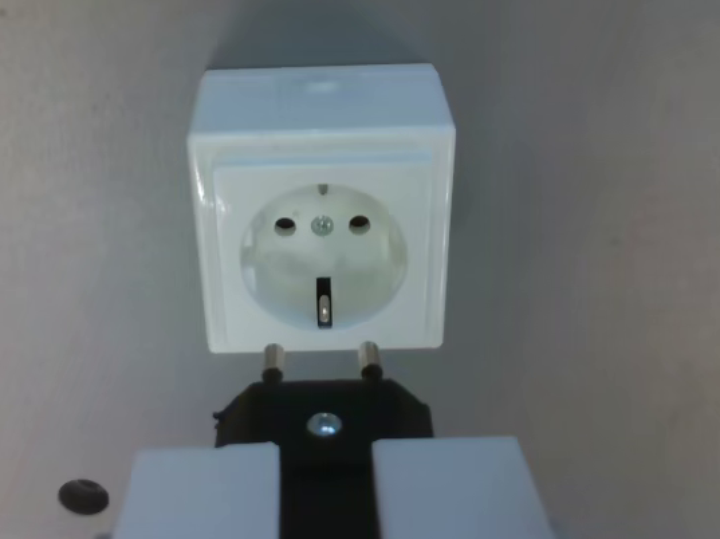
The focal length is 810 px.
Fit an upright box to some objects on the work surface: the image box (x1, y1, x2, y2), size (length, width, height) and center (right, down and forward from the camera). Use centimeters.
1. white power socket: [188, 64, 455, 353], [6.0, 6.0, 5.1], [-1.0, -1.9, 21.3] cm

